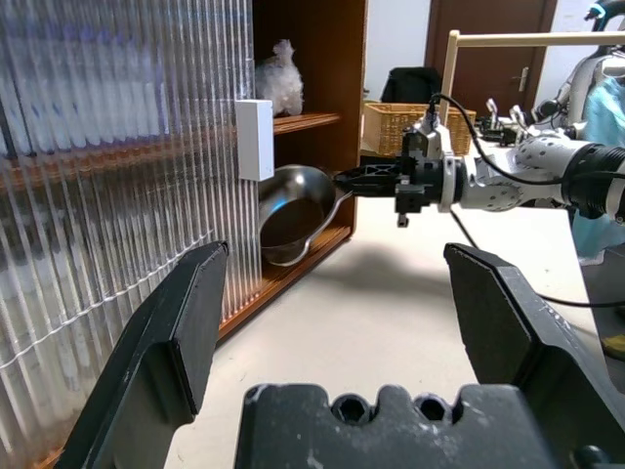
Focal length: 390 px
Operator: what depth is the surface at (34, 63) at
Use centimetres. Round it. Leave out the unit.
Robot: 17
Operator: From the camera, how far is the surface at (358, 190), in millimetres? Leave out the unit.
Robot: 429
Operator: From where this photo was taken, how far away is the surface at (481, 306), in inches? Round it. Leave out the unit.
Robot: 3
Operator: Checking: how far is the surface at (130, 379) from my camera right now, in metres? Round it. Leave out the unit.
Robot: 0.06
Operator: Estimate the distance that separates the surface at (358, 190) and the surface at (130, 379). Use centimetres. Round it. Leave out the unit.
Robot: 38
